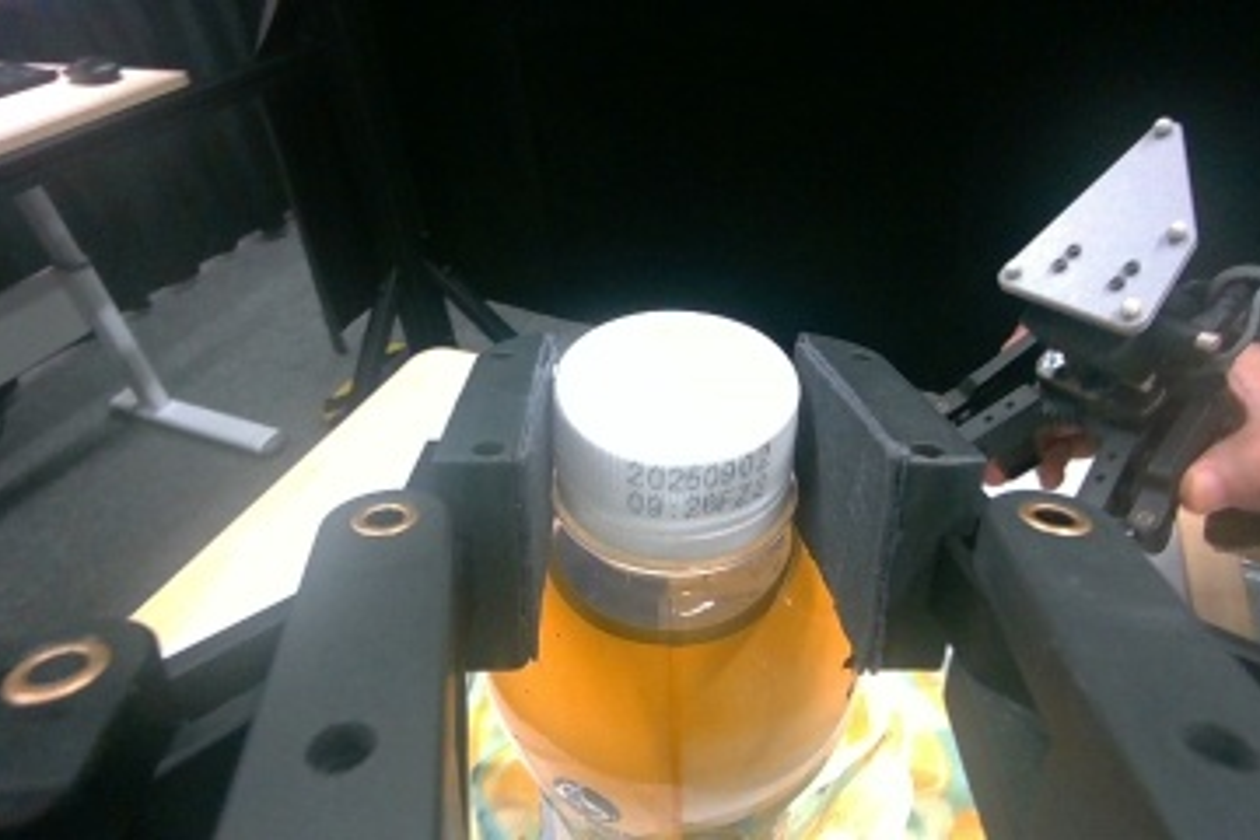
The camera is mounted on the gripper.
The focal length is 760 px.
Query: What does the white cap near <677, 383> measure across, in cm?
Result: Roughly 3.1 cm.
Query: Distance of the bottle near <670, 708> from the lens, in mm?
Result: Roughly 108 mm.
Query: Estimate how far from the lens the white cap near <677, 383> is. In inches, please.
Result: Roughly 4.1 in.
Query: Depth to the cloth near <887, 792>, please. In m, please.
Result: Roughly 0.254 m.
